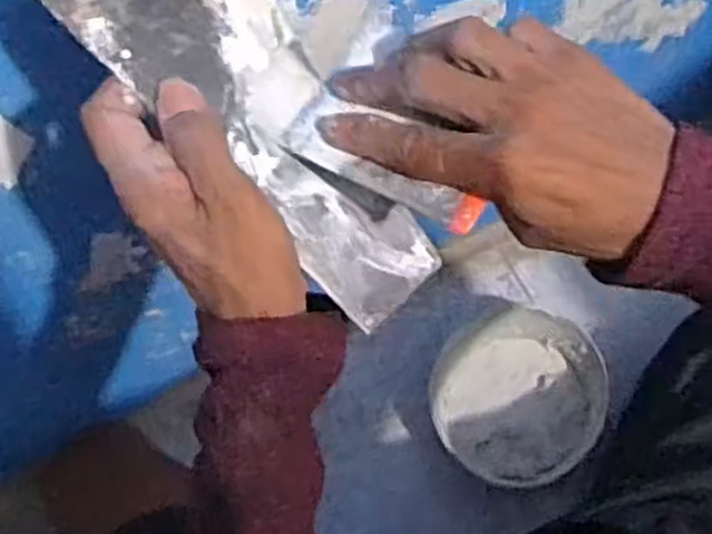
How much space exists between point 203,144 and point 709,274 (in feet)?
0.703

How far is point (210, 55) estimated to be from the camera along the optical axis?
38.9 cm

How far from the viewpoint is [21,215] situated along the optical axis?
0.608m

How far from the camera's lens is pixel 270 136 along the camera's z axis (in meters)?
0.396

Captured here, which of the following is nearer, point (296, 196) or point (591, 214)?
point (591, 214)

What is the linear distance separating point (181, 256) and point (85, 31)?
102 millimetres

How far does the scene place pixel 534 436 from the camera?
930 millimetres

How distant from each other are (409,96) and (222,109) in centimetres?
8.9

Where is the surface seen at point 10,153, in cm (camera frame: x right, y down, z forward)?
(-21.3, -7.1, 55.7)

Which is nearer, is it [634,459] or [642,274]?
[642,274]

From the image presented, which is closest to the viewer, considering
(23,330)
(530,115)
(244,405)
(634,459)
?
(530,115)

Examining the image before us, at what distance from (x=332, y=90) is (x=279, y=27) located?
0.037 meters

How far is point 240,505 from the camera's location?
15.53 inches

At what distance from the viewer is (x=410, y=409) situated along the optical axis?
0.983 metres

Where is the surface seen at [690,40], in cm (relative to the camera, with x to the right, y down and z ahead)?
(34.5, -23.4, 86.0)

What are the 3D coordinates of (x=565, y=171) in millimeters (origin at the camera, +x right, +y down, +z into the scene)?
(81, -37, 329)

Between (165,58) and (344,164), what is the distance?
0.297 ft

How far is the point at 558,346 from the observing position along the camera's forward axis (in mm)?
962

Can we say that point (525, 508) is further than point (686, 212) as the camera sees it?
Yes

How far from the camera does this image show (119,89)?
373 millimetres

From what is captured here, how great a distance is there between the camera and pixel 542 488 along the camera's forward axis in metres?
0.897

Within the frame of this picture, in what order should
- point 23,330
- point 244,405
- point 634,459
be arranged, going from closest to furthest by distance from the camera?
1. point 244,405
2. point 23,330
3. point 634,459

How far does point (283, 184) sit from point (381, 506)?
0.643 metres
